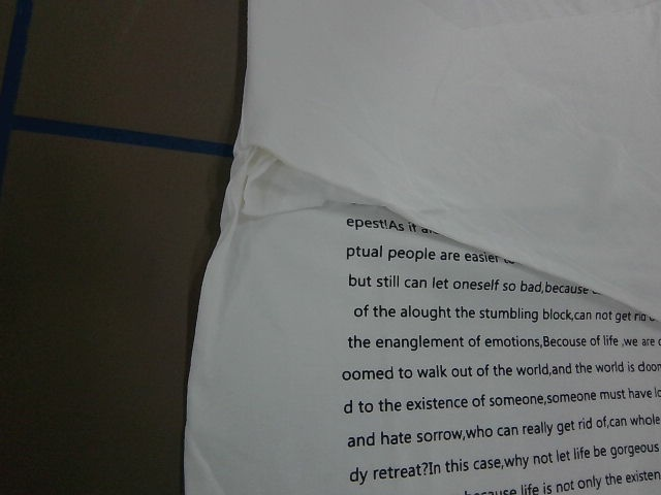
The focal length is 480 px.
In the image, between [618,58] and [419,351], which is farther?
[618,58]

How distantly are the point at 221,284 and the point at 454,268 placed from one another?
185 mm

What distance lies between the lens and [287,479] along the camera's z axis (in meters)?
0.319

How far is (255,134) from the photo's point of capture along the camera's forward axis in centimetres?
35.9

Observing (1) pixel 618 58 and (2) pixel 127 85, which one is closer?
(2) pixel 127 85

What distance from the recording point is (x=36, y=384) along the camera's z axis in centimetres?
28.7

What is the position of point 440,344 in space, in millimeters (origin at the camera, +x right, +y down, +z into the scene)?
(85, 73, 372)

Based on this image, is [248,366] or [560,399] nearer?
[248,366]

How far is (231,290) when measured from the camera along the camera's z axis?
332mm

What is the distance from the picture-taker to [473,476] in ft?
1.173

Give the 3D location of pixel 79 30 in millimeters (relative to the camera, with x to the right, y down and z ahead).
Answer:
(-176, -154, 333)

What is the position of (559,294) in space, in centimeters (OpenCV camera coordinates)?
(19.7, 3.8, 41.4)

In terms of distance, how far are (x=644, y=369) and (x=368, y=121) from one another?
329 mm

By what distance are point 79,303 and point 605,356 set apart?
41.7 centimetres

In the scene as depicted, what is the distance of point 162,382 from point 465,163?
0.292 m

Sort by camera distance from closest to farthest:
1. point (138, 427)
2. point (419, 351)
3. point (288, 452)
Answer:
point (138, 427)
point (288, 452)
point (419, 351)

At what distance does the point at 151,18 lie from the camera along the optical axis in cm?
35.1

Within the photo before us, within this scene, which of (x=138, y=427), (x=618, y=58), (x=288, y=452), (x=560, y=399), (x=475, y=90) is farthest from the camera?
(x=618, y=58)

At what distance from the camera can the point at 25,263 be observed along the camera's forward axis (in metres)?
0.298

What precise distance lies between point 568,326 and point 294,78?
0.307 metres

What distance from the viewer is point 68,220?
1.018ft

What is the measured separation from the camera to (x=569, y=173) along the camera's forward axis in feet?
1.452

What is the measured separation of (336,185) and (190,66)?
13.8 centimetres
